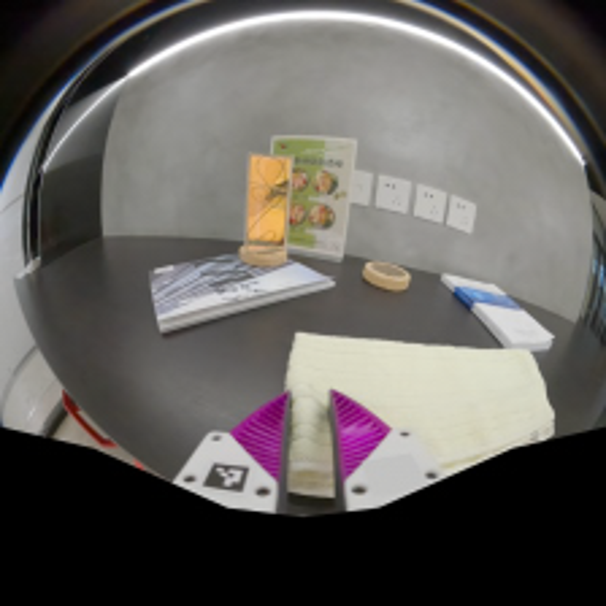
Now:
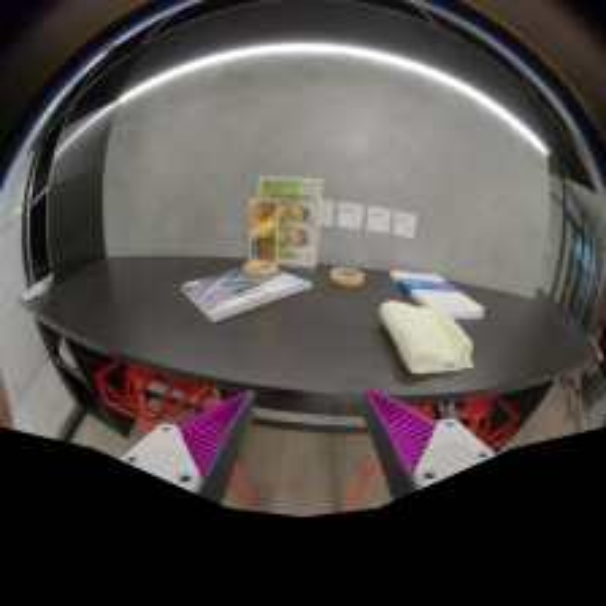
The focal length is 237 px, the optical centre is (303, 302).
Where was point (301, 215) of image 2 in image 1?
[326, 185]
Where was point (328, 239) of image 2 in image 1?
[362, 222]
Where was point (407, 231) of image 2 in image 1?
[464, 223]
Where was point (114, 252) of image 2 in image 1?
[109, 231]
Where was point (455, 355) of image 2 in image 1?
[542, 420]
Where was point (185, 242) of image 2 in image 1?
[181, 220]
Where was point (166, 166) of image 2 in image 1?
[167, 133]
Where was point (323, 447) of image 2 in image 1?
hidden
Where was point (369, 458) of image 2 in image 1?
hidden
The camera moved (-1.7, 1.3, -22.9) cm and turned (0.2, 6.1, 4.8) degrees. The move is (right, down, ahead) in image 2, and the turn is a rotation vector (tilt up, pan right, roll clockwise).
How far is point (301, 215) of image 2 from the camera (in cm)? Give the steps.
In image 1: (326, 185)
Lens distortion: too large to triangulate
Depth by eye ≈ 74.5 cm
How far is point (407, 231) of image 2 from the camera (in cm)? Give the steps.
In image 1: (464, 223)
Lens distortion: too large to triangulate
Depth by eye ≈ 78.2 cm
